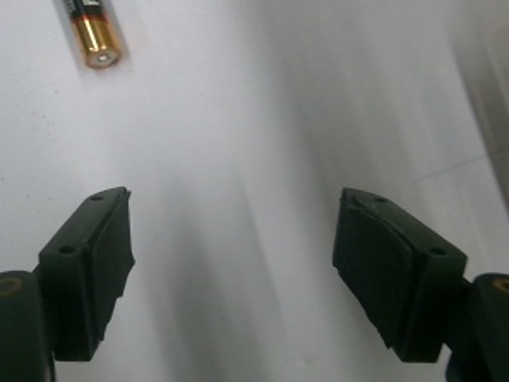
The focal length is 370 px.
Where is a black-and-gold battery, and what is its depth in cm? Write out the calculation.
Location: (93, 29)
Endpoints: (78, 36), (112, 24)
Apparent size = √((112 - 78)² + (36 - 24)²) = 36 px
Real size ≈ 1.3 cm
Depth = focal length × real size / apparent size = 370 × 1.3 / 36 = 13.4 cm
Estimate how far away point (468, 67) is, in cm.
14.7
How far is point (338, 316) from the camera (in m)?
0.139
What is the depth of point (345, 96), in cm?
14.5
